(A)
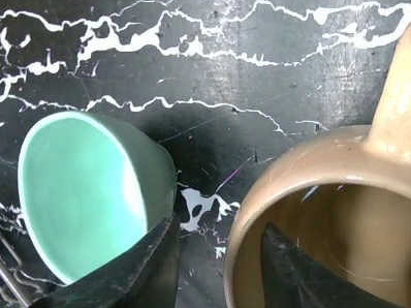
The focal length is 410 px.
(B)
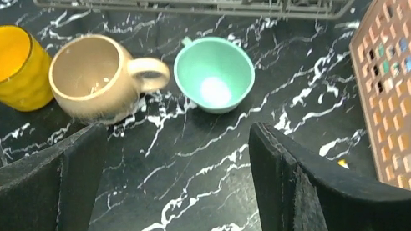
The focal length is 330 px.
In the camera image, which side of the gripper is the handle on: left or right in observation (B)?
Left
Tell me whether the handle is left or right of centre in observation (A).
Right
